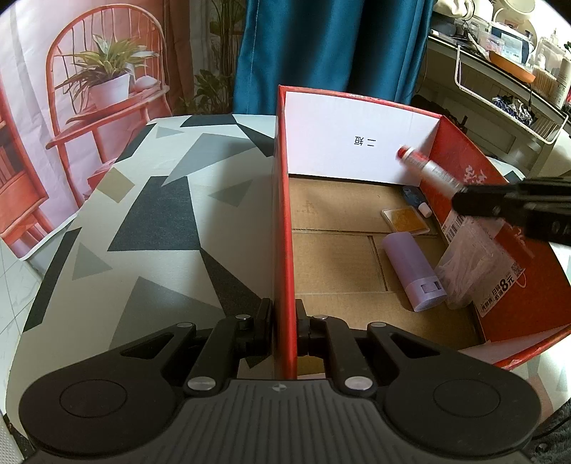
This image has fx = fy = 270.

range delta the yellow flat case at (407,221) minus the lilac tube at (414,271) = 8.1 cm
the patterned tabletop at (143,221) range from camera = 27.4 cm
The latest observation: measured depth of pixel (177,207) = 29.1 cm
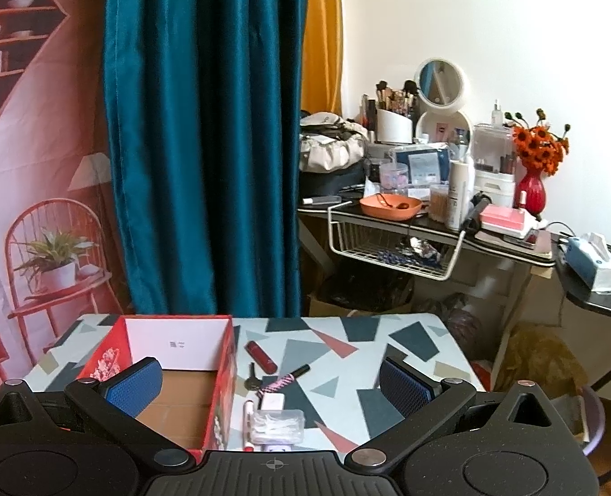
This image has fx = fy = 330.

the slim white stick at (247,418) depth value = 52.9 cm
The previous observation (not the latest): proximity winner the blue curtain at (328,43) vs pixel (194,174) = pixel (194,174)
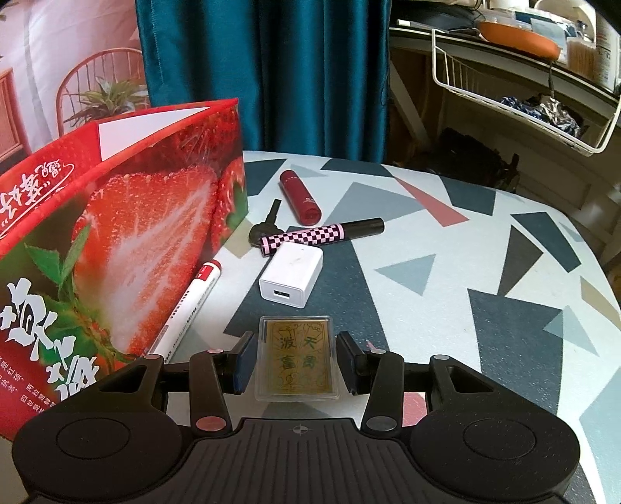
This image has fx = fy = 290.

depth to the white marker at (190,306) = 21.4 cm
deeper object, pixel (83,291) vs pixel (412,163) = pixel (412,163)
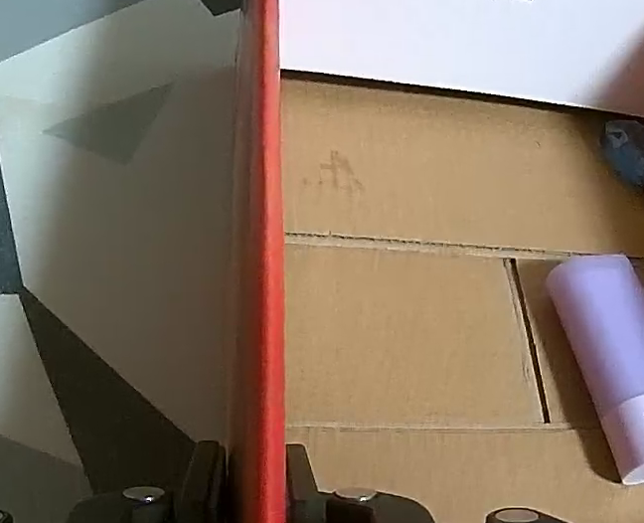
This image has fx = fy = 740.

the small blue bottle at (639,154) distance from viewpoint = 31.6 cm
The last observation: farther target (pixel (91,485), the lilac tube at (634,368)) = the lilac tube at (634,368)
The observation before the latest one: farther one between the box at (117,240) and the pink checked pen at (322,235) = the pink checked pen
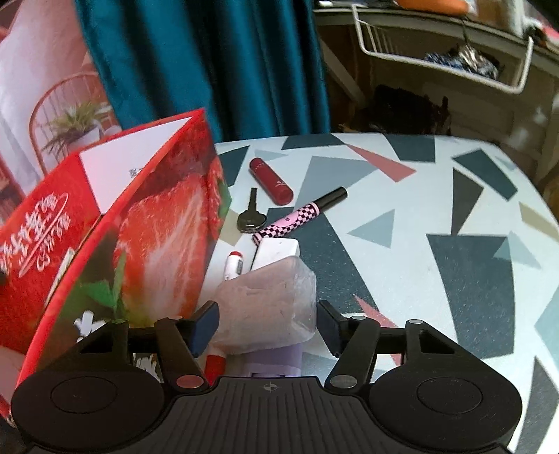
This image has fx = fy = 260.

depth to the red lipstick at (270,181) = 34.1 cm
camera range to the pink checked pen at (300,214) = 29.2 cm
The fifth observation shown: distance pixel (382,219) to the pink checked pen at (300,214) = 9.9 cm
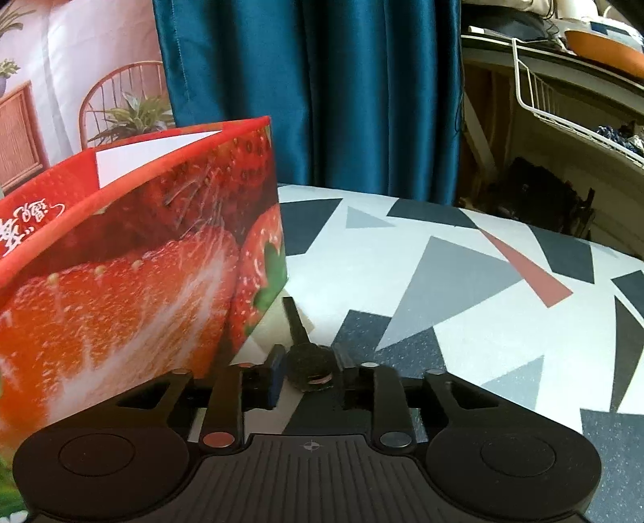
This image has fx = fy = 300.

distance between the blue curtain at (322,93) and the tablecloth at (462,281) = 34.4 cm
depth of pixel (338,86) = 36.4 cm
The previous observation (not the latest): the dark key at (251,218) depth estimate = 31.7 cm
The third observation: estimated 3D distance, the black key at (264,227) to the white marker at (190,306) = 12.4 cm
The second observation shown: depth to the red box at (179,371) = 64.5 cm
